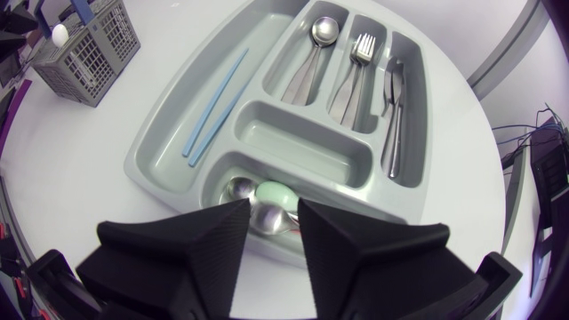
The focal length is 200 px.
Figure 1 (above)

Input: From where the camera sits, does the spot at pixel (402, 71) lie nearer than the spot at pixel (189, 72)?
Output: no
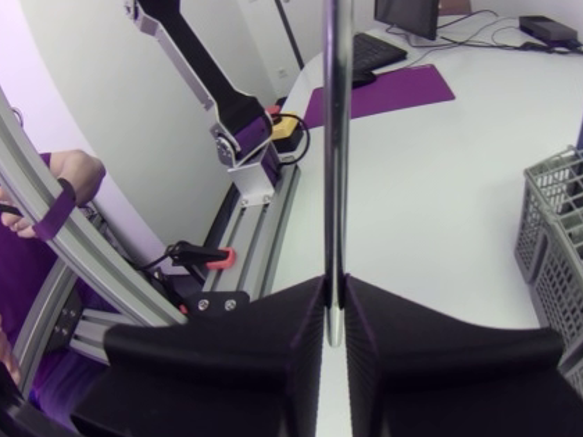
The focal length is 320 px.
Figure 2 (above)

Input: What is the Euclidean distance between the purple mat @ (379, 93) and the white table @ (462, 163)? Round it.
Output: around 35 cm
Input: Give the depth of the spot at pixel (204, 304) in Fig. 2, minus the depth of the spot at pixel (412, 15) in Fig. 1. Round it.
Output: -6 cm
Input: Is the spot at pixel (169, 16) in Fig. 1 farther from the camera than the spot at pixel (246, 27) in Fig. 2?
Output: no
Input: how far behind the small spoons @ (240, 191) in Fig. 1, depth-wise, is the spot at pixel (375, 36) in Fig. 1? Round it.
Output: around 10 cm
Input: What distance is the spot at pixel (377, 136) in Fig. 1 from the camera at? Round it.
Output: around 17 cm
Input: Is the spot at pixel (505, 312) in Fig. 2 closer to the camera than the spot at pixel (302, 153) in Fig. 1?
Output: no
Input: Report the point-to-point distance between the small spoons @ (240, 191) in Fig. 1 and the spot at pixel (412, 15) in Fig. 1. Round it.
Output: around 69 cm
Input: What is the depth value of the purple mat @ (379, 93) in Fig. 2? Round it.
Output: around 69 cm
